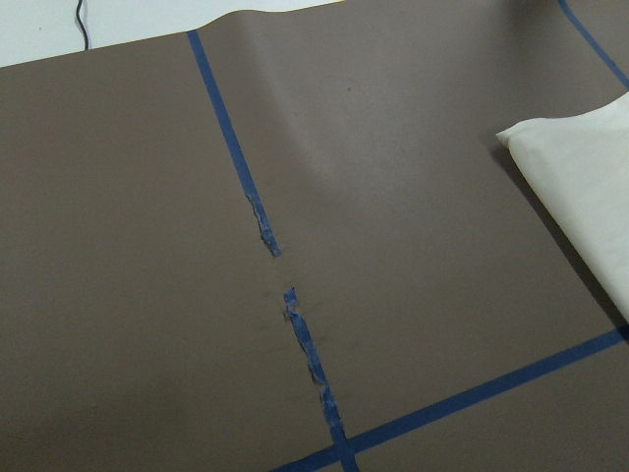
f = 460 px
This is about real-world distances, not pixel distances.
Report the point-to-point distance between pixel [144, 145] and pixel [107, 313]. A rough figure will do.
146 mm
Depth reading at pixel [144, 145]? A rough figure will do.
387 mm
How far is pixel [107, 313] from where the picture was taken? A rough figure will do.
324 mm
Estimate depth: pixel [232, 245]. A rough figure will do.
353 mm
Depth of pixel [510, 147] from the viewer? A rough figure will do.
406 mm
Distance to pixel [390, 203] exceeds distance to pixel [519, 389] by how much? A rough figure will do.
60 mm
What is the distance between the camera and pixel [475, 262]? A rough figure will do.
361 mm
